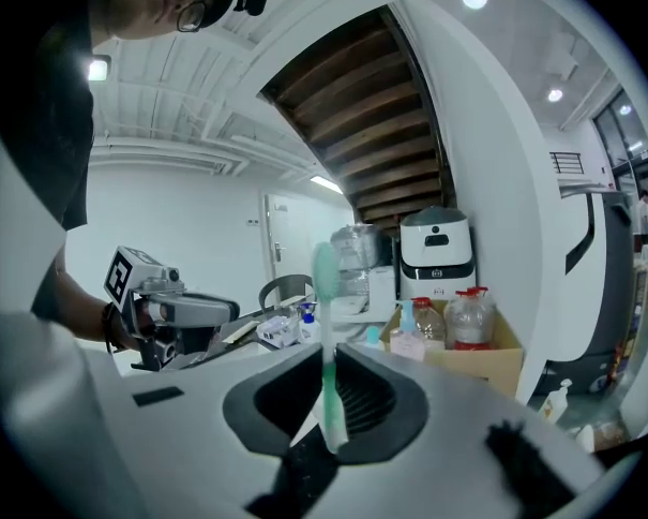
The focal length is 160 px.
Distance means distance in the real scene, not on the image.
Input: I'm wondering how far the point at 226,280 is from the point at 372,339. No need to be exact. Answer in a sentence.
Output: The Euclidean distance from the point at 372,339 to the point at 226,280 measures 2.3 m.
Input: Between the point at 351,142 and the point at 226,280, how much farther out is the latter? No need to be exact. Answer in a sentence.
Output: Behind the point at 351,142, at a greater camera distance, sits the point at 226,280, by 0.6 m.
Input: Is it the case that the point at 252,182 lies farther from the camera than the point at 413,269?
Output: yes
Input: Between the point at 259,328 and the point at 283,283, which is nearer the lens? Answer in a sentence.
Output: Between the point at 283,283 and the point at 259,328, the lens is nearest to the point at 259,328.
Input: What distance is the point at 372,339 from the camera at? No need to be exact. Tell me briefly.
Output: The point at 372,339 sits 0.3 m from the camera.
